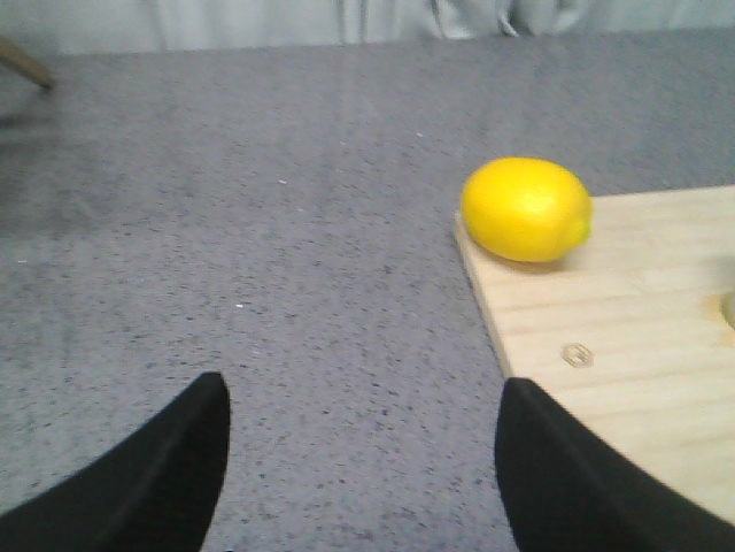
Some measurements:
Looking at this photo, what's the depth of the pale wooden board at (620, 346)? (Unit: centimetres)
33.5 centimetres
Give me the depth of the spot at (271, 470). (Unit: centimetres)
29.8 centimetres
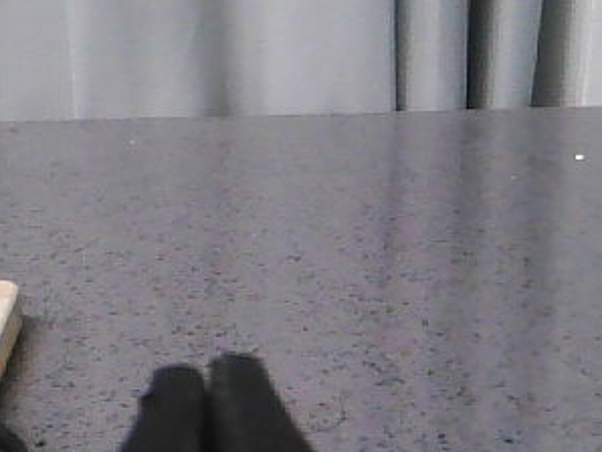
Looking at this photo, what's the depth of the spot at (186, 41)? (Unit: centimetres)
68.7 centimetres
Give me the depth of the spot at (403, 287). (Unit: centimetres)
43.0 centimetres
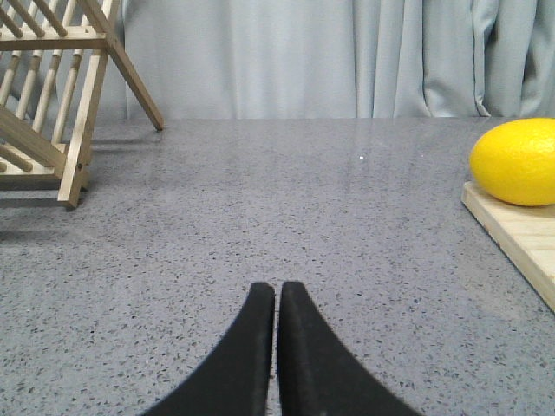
Looking at this photo, what's the depth of the spot at (480, 80)? (Unit: centimetres)
64.6 centimetres
Give me the depth of the lemon at (516, 161). (Unit: centimetres)
30.7 centimetres
